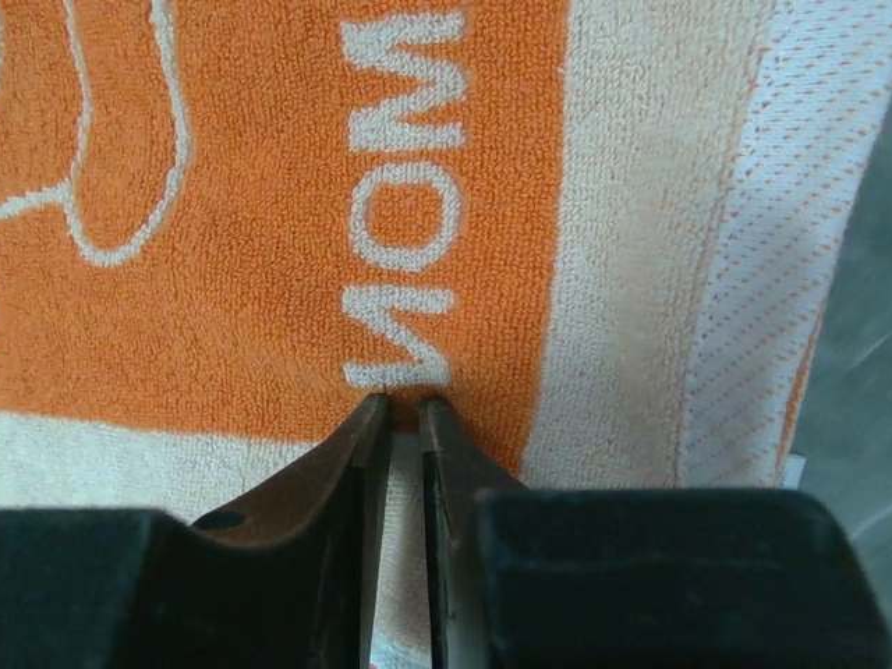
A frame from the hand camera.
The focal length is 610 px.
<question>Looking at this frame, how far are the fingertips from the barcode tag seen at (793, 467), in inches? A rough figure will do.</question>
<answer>3 inches</answer>
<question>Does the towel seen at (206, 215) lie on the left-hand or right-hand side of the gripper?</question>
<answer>left</answer>
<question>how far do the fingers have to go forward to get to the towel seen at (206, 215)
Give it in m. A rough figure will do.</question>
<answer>0.03 meters</answer>
